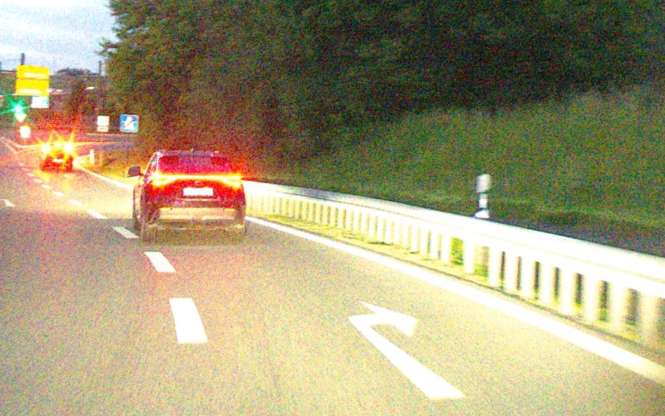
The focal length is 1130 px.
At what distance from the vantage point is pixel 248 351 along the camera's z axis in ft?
30.8

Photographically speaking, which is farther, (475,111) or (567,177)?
(475,111)

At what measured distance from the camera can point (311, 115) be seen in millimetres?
35994

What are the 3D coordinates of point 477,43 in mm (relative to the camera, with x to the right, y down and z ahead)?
(4559, -4947, 35445)

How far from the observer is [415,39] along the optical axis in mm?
32849

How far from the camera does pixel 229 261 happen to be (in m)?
17.3

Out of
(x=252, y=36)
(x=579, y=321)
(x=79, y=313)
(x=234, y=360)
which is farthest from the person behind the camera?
(x=252, y=36)

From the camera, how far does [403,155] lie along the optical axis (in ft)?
93.7

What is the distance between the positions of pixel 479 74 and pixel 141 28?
35.1 m

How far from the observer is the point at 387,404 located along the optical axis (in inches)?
288

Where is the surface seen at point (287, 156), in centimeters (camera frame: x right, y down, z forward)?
(-159, -175, 4008)

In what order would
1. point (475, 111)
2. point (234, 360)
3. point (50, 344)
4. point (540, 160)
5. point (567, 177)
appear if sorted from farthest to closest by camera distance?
1. point (475, 111)
2. point (540, 160)
3. point (567, 177)
4. point (50, 344)
5. point (234, 360)

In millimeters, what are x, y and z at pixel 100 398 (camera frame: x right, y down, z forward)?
(-1498, 1172, 7429)

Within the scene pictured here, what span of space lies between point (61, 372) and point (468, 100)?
27579mm

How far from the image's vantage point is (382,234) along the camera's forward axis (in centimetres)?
2134

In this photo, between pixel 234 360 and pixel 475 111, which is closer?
pixel 234 360

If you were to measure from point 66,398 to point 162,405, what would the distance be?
0.71 meters

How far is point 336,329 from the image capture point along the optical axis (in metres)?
10.5

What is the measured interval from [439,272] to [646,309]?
630cm

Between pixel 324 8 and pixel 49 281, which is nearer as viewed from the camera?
pixel 49 281

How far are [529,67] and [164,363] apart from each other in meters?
28.8

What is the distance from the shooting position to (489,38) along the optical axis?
1223 inches

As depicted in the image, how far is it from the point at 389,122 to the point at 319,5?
417cm
